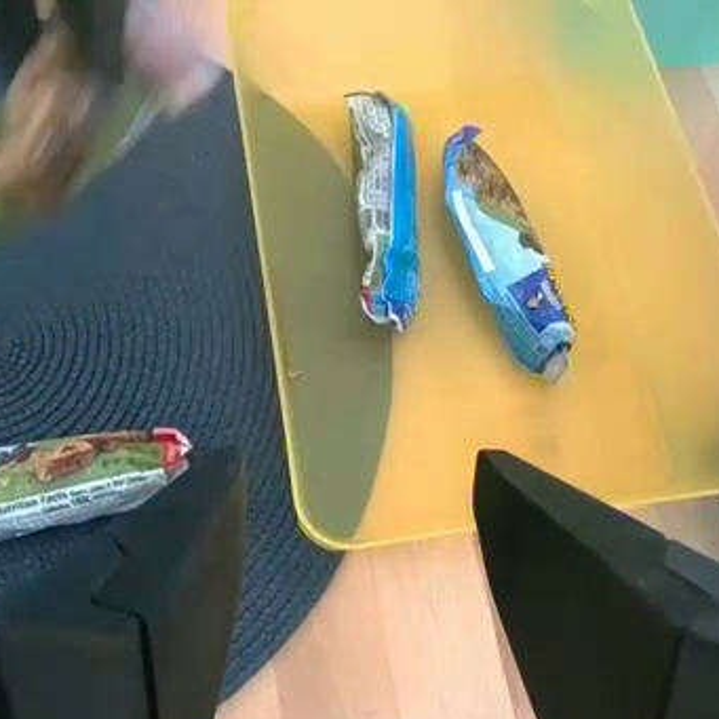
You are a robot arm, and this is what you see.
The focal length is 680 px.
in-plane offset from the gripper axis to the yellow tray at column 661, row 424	right: 0.155 metres / down: 0.073 metres
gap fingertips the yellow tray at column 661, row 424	0.253 metres
